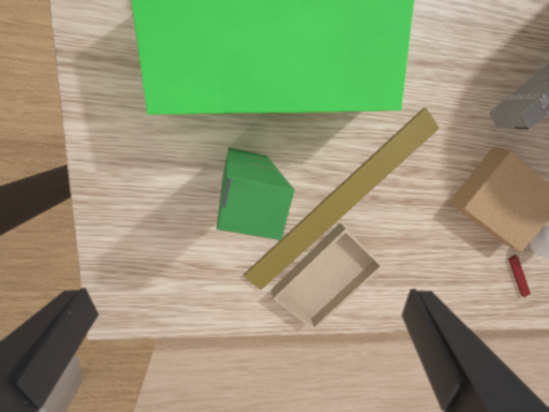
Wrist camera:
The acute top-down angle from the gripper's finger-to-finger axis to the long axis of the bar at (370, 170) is 43°.
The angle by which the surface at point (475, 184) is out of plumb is 1°.
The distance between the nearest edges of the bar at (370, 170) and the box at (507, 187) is 0.07 metres.
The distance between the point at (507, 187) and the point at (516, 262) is 0.12 metres.
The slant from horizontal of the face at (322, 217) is 0°.
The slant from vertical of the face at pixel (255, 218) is 90°.
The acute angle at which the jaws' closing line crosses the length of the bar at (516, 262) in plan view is 58°.
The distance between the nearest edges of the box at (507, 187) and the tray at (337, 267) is 0.10 metres.
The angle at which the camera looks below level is 70°.
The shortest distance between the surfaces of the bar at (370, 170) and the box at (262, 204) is 0.06 metres.
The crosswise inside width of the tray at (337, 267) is 0.06 metres.
